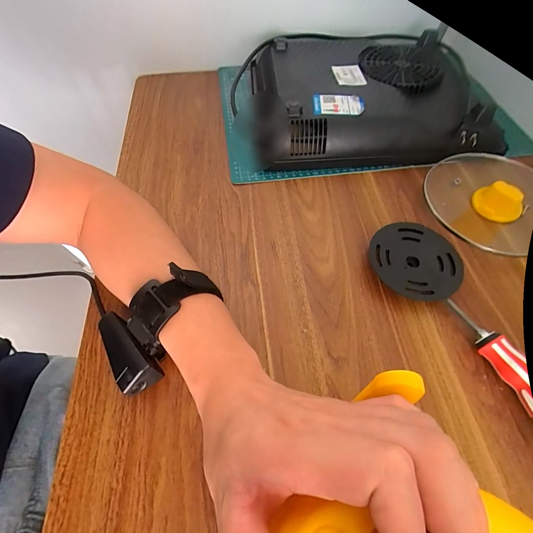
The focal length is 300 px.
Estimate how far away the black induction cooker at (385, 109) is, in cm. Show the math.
Endpoints: (233, 116), (496, 106)
Real size ≈ 39.7 cm
Size in the image = √((496 - 233)² + (116 - 106)²) = 263 px
Depth = focal length · real size / size in the image = 300 · 39.7 / 263 = 45.3 cm
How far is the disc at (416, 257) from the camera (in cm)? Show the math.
Endpoints: (368, 261), (462, 261)
Real size ≈ 10.1 cm
Size in the image = 462 - 368 = 94 px
Depth = focal length · real size / size in the image = 300 · 10.1 / 94 = 32.2 cm
